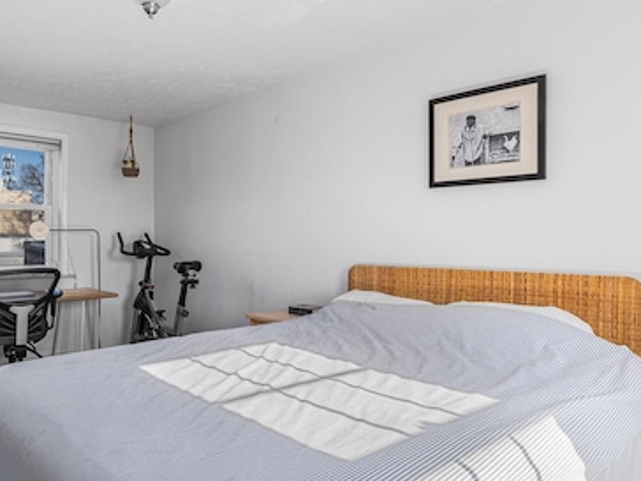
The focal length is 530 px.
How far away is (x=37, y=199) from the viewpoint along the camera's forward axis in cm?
432

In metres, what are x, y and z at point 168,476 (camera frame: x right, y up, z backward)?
(-0.30, -0.46, -0.98)

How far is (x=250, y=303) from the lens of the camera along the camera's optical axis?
3.97m

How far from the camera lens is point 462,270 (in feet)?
9.10

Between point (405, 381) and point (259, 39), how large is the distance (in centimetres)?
208

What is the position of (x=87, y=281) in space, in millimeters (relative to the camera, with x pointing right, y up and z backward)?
(-2131, -368, -4541)

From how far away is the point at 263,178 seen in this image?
388 cm

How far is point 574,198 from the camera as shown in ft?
8.01

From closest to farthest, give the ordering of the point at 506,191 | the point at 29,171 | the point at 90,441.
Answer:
1. the point at 90,441
2. the point at 506,191
3. the point at 29,171

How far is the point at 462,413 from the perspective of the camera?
1.48 m

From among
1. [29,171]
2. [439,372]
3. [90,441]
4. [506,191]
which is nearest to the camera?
[90,441]

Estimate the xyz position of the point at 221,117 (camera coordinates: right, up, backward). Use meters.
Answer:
(-0.82, 1.00, -4.25)

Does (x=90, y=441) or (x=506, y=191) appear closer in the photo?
(x=90, y=441)

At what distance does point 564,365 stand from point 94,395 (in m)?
1.59

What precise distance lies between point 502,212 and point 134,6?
2035 mm

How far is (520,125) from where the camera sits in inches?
102

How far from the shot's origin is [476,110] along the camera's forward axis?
108 inches

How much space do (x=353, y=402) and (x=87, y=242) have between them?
3769 mm

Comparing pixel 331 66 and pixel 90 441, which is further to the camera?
pixel 331 66

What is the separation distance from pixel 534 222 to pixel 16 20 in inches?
107

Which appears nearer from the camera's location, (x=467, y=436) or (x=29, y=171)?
(x=467, y=436)

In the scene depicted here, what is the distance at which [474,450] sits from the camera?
1187 millimetres

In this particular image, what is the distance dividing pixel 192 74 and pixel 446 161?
1792mm
